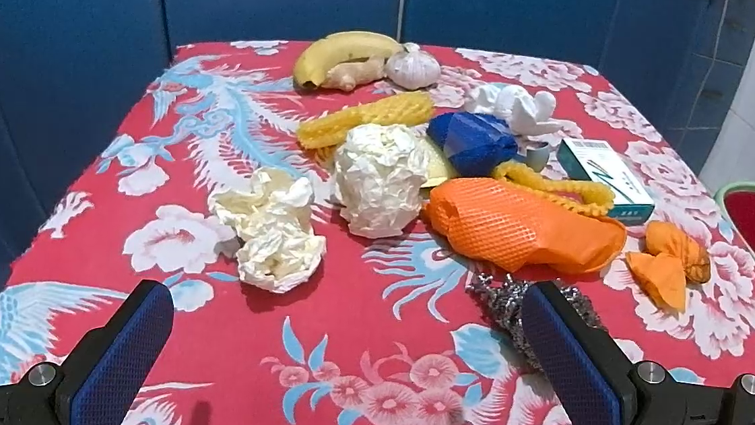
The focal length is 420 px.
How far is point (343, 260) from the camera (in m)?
0.234
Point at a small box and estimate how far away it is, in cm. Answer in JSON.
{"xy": [586, 160], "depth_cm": 29.3}
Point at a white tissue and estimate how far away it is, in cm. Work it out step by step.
Location: (380, 163)
Opposite edges: (379, 237), (381, 126)
Size in the image = √((381 - 379)² + (237 - 126)²) = 111 px
True size ≈ 6.3 cm
Depth = focal length · true size / size in the image = 420 · 6.3 / 111 = 23.8 cm
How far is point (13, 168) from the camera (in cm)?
65.1
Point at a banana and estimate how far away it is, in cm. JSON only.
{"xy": [339, 48], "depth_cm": 43.2}
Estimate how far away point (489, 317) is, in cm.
20.3
